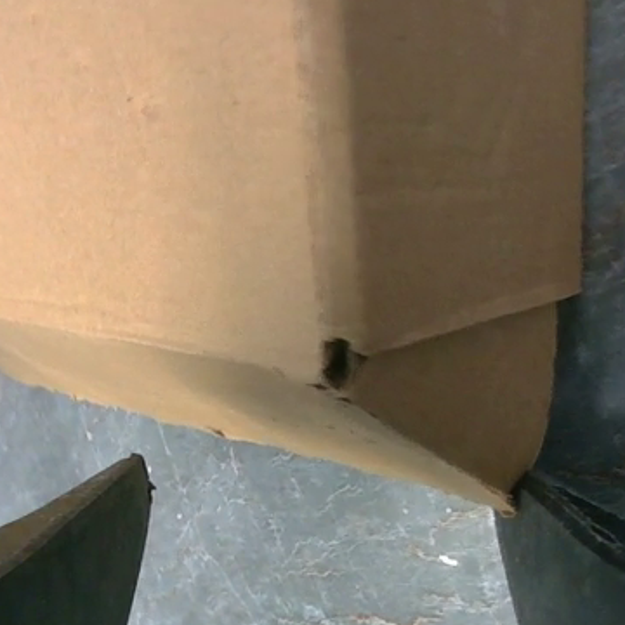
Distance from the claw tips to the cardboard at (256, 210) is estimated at 7.1 cm.
